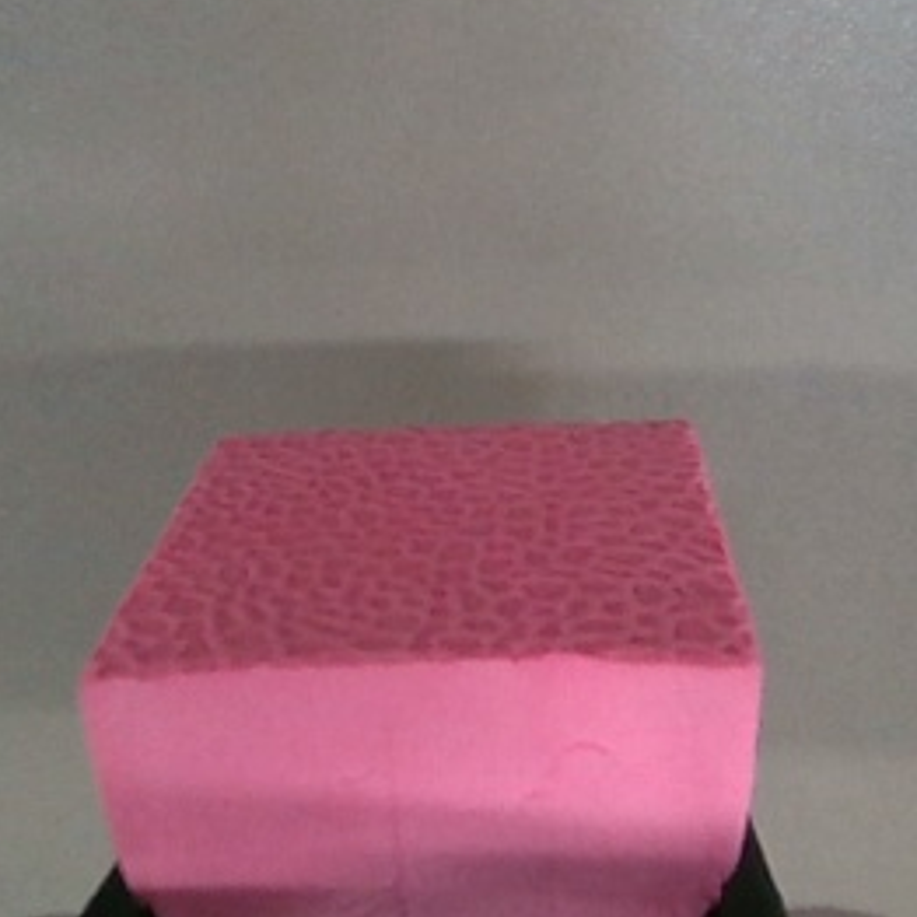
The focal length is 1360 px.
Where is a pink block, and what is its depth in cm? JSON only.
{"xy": [418, 687], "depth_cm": 11.8}
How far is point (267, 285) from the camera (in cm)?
22.1
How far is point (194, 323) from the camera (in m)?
0.22
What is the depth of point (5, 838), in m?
0.25
